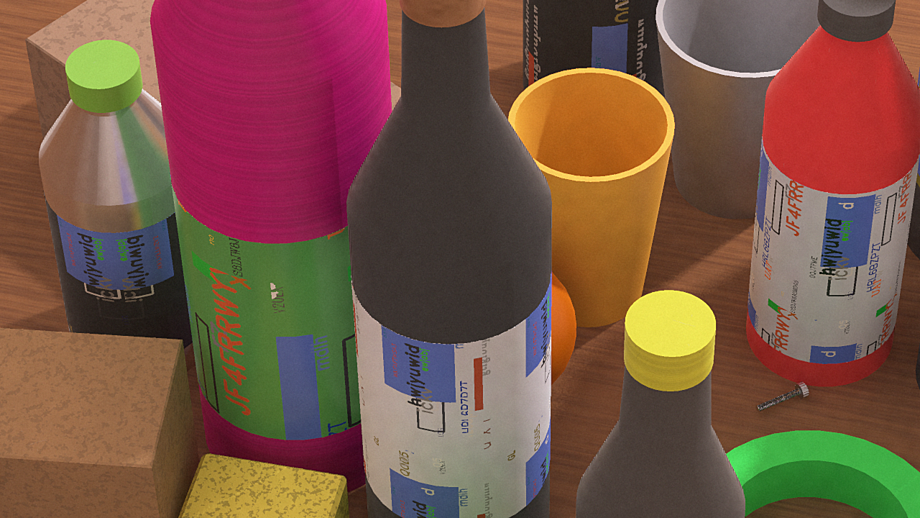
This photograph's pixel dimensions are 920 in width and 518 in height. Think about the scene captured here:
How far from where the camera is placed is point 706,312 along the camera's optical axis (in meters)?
0.887

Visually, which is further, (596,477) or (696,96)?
(696,96)

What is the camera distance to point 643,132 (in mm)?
1171

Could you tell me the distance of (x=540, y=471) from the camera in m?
1.074

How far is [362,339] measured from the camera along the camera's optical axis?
3.340 ft

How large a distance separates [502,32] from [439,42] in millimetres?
427

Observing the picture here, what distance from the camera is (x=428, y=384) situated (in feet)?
3.302

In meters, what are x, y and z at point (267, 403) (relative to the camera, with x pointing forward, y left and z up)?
(1.088, 0.078, -0.059)

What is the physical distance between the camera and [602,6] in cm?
122.1

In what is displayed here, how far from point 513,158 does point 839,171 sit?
6.94 inches

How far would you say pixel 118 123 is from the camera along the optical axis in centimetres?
109.0

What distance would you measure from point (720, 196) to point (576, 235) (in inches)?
4.41

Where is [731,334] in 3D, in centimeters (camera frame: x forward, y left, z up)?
(119.2, -12.1, -3.4)

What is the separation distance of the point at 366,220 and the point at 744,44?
1.086 ft

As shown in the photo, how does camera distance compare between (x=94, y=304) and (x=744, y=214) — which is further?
(x=744, y=214)

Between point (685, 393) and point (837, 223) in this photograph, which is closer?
point (685, 393)

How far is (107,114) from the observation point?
1088 mm
